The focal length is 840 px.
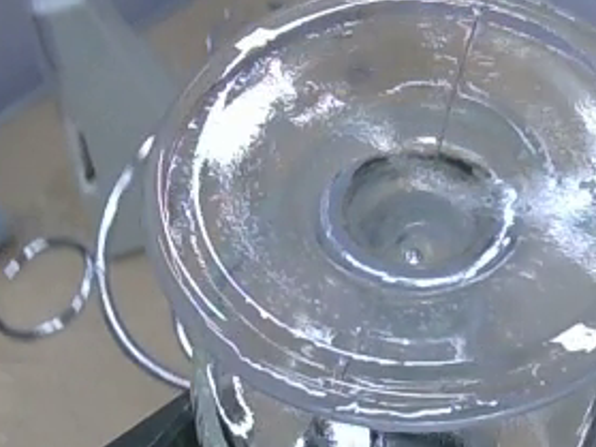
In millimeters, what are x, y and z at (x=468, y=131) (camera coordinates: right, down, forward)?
(18, -9, 86)

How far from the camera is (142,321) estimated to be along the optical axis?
2.079 feet

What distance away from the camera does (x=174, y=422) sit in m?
0.129

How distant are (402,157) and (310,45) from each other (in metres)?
0.017

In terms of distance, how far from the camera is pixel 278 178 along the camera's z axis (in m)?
0.087

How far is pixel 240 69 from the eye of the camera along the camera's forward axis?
0.094 metres

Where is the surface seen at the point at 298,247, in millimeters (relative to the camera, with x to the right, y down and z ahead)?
(0, 2, 83)

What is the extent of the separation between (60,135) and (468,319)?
747 millimetres

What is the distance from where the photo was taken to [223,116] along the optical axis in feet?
0.299

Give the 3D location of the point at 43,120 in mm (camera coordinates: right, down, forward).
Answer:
(-223, -89, 805)

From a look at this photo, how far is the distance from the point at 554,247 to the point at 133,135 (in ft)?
1.799

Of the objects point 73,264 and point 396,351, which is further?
point 73,264

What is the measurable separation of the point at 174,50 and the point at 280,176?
2.506ft

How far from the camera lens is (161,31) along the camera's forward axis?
849mm

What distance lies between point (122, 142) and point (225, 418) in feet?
1.672

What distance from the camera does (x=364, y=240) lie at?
82mm

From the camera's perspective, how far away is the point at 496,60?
3.52 inches

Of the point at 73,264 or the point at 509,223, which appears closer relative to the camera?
the point at 509,223

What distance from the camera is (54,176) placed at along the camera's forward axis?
0.755 meters

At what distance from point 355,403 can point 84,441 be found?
0.544 metres

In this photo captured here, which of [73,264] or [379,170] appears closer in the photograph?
[379,170]
